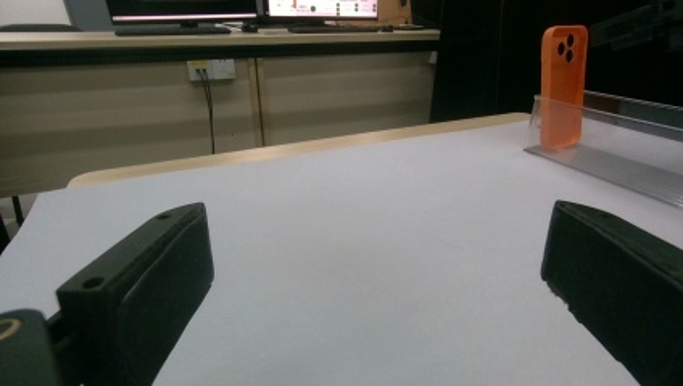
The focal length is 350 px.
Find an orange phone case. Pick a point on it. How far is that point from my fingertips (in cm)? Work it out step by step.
Where the fingertips would meet: at (371, 216), depth: about 11.4 cm
Orange phone case: at (566, 37), depth: about 43.7 cm
Forward = object depth - fingertip depth = 43.7 - 11.4 = 32.3 cm
Right of the fingertips: about 27.2 cm
Down from the fingertips: about -20.4 cm
Total distance = sqrt(forward^2 + right^2 + down^2) = sqrt(32.3^2 + 27.2^2 + (-20.4)^2) = 46.9 cm
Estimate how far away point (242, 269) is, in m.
0.255
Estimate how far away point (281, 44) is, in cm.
137.6
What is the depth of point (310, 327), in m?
0.210
